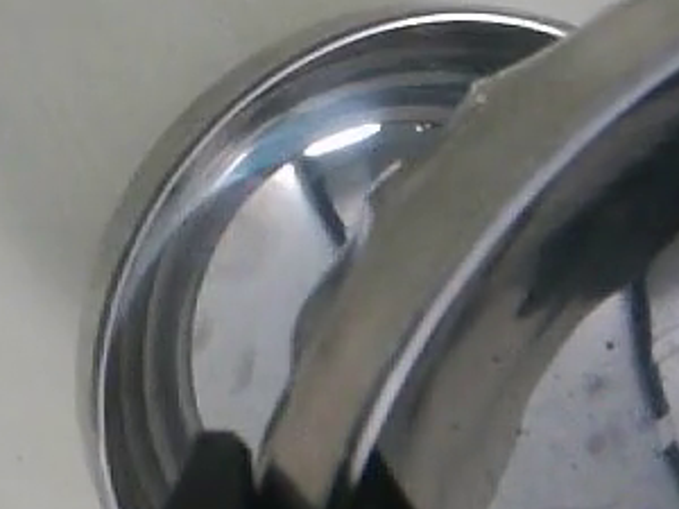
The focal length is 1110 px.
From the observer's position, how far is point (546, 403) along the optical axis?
13.6cm

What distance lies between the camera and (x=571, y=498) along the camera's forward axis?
0.450 feet

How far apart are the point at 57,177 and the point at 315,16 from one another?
7.0 centimetres

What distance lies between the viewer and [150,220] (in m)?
0.252

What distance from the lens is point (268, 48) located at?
25.6cm

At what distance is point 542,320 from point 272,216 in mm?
132

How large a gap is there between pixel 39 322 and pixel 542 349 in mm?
147

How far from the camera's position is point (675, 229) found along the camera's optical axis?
0.139 meters

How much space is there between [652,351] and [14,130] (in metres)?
0.151

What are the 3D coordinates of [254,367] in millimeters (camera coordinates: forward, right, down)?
(267, -20, 27)

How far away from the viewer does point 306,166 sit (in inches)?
10.23

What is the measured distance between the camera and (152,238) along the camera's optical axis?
25.2 cm

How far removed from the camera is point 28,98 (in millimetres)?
237

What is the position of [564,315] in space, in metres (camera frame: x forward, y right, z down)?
(0.136, 0.027, 0.007)

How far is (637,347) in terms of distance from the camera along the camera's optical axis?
139mm

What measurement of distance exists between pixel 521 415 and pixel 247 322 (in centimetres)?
13.6

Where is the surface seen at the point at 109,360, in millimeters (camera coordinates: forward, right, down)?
(251, -52, 24)
